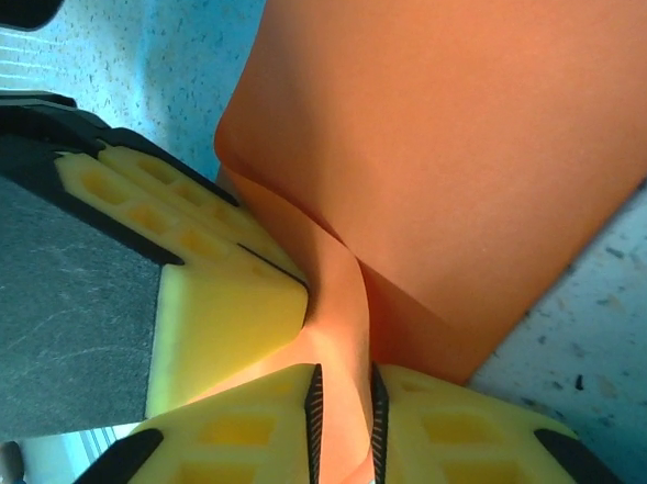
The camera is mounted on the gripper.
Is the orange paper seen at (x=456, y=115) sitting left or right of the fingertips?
right
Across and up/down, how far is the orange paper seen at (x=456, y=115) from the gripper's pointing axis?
1.9 cm right and 5.6 cm up
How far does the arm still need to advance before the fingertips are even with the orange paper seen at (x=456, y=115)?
approx. 0.9 cm
